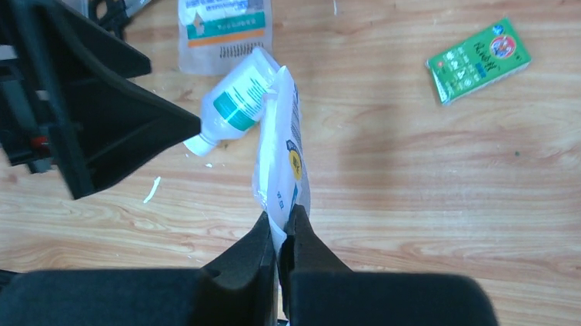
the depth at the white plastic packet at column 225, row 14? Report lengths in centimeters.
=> Roughly 29.5 centimeters.
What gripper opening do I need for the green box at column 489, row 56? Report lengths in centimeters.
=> Roughly 3.5 centimeters.
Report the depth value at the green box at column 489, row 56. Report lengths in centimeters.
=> Roughly 22.1 centimeters.
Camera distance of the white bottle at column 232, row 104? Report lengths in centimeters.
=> Roughly 25.3 centimeters.
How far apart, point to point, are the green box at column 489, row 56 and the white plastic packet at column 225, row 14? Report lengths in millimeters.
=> Roughly 218 millimeters.
